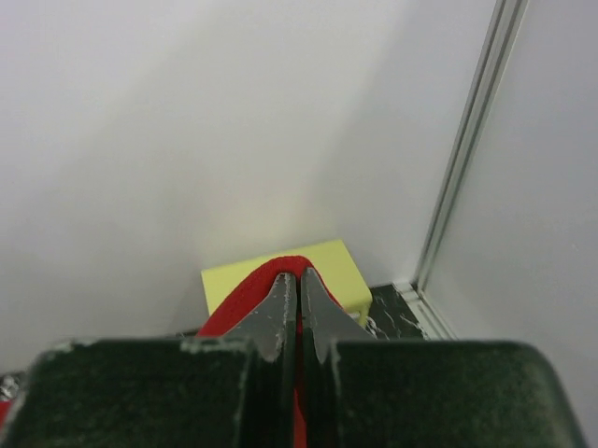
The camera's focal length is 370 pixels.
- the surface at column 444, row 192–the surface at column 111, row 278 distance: 65.7 centimetres
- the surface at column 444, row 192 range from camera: 75.0 centimetres
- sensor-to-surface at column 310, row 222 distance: 70.2 centimetres
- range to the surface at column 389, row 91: 57.7 centimetres
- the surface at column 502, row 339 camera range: 69.2 centimetres
